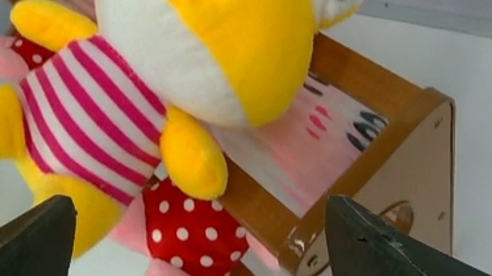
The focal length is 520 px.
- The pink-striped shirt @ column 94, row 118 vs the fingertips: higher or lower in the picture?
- Higher
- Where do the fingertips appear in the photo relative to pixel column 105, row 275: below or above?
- Above
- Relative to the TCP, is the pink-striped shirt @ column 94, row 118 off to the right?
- Nope
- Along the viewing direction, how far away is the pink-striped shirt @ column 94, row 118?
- Around 234 mm
